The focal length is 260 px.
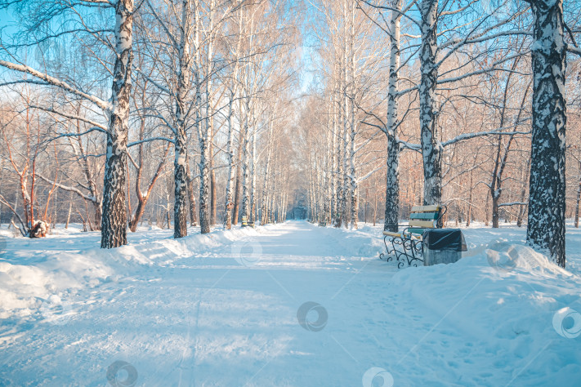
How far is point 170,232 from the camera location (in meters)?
15.8

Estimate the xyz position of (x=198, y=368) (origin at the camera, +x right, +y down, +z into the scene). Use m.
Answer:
(-0.73, 1.40, 2.05)

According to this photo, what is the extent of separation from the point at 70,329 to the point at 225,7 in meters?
12.8

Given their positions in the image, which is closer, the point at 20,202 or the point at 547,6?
the point at 547,6

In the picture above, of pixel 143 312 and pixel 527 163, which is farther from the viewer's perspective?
pixel 527 163

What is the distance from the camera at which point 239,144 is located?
67.1 ft

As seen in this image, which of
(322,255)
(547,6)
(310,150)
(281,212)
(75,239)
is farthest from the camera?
(281,212)

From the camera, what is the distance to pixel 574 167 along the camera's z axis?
71.5 feet

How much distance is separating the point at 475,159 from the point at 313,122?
13847 mm

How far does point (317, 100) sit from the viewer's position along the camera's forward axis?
2403 centimetres

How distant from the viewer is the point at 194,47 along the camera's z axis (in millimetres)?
10477

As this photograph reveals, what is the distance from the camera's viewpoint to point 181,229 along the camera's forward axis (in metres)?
9.64

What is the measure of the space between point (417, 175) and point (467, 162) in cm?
406

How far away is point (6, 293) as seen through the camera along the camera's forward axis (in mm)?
3336

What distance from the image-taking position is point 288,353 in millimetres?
2281

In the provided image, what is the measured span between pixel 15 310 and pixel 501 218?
54119mm

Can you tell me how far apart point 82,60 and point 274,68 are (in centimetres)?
1315

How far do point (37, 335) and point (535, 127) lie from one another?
7087 mm

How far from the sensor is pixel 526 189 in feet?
66.2

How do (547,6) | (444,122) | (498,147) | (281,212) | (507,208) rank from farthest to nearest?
(281,212)
(507,208)
(444,122)
(498,147)
(547,6)

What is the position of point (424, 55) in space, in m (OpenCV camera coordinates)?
(3.29, -3.37, 6.45)

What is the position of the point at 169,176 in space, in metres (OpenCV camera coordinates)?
(-11.03, -1.49, 23.91)

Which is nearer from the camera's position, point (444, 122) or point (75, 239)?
point (75, 239)
